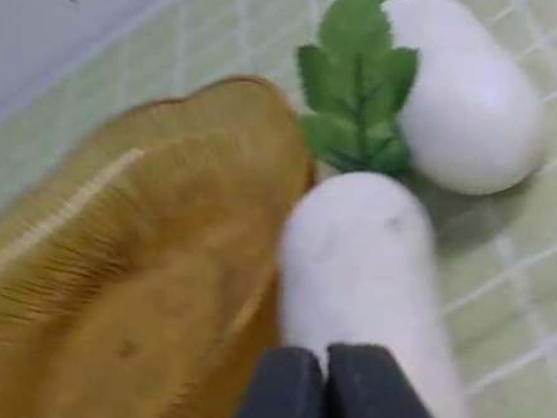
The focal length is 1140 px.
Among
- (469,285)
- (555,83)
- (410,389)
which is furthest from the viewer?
(555,83)

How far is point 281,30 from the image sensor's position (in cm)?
63.4

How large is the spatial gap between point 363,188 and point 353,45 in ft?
0.196

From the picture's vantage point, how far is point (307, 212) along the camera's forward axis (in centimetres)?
35.9

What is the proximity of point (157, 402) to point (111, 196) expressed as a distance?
5.31 inches

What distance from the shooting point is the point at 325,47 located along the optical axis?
0.398 metres

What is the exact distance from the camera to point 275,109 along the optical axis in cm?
48.8

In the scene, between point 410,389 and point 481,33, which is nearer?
point 410,389

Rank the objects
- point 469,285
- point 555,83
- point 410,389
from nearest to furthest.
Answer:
point 410,389, point 469,285, point 555,83

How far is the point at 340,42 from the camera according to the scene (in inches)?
15.47

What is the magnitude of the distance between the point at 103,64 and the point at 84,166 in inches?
9.13

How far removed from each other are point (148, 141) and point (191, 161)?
0.087ft

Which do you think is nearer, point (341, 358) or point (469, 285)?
point (341, 358)

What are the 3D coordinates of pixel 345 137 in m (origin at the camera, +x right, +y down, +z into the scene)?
(0.023, -0.025, 0.394)

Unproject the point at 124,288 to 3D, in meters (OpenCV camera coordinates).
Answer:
(-0.071, 0.036, 0.530)

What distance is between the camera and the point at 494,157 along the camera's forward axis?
0.383m

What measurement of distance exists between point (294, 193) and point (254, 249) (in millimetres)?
34

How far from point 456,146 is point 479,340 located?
6.6cm

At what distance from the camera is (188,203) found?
537 millimetres

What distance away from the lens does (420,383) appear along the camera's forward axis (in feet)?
0.998

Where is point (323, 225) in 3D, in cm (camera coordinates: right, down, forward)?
(1.4, 0.5, 35.0)

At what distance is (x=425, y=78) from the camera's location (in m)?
0.388
